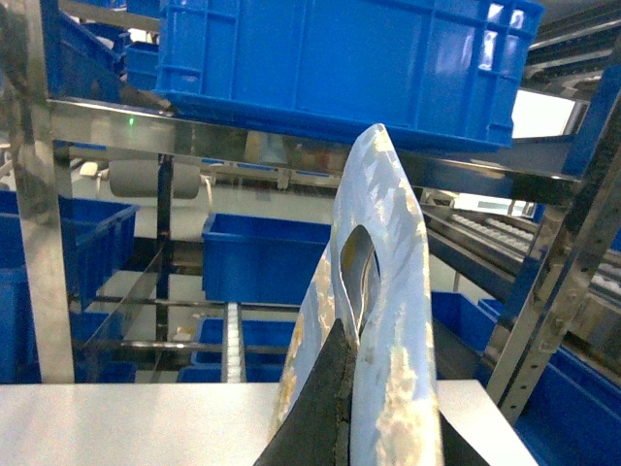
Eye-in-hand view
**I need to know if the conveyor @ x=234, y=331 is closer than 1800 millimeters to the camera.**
yes

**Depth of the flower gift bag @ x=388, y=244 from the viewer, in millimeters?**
85 millimeters

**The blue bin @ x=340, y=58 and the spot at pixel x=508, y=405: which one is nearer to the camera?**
the blue bin @ x=340, y=58

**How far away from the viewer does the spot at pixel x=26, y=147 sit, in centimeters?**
37.7 centimeters

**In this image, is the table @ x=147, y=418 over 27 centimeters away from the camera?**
yes

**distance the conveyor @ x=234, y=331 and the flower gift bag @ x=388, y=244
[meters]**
0.767 meters

